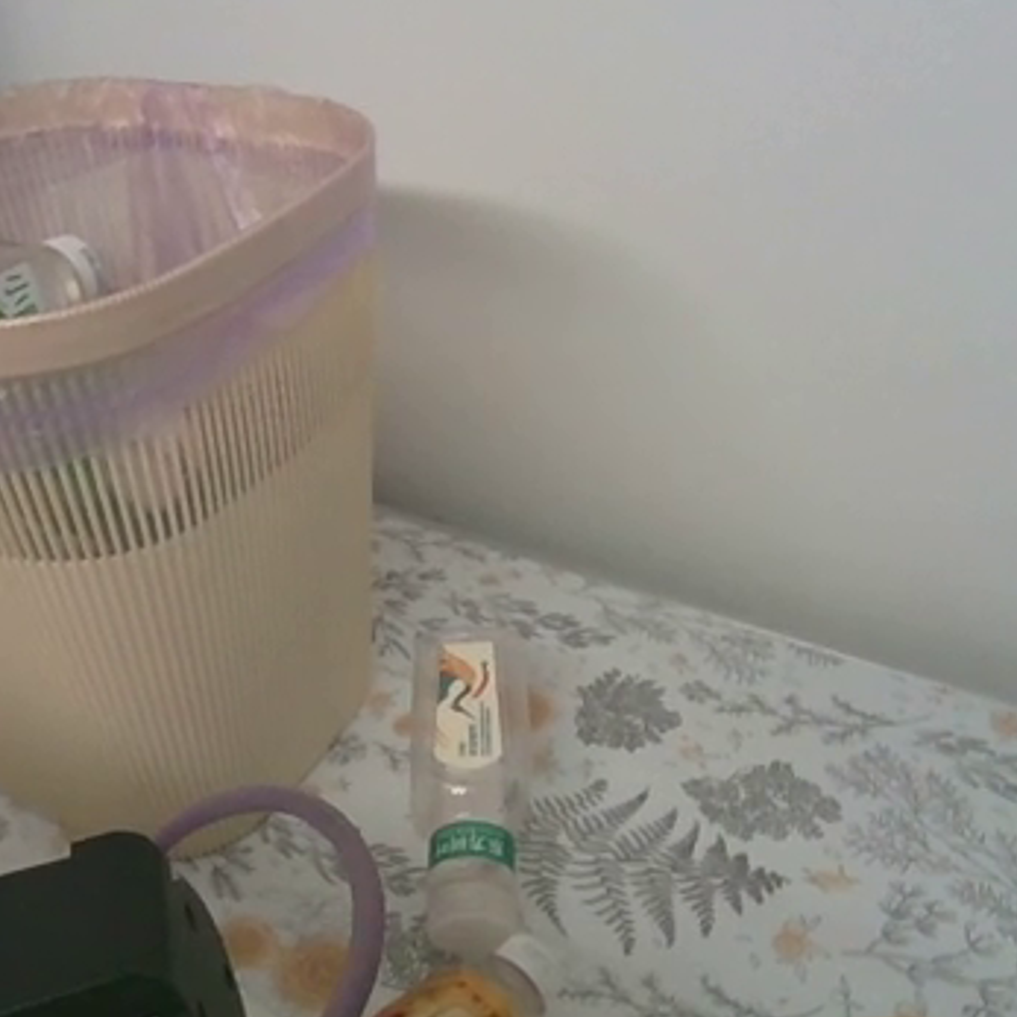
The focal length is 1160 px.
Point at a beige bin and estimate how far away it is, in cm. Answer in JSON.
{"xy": [98, 505], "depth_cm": 42.9}
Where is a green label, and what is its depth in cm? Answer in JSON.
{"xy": [464, 839], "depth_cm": 52.4}
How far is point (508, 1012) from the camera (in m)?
0.45
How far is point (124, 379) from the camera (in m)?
0.40
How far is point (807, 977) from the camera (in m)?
0.51
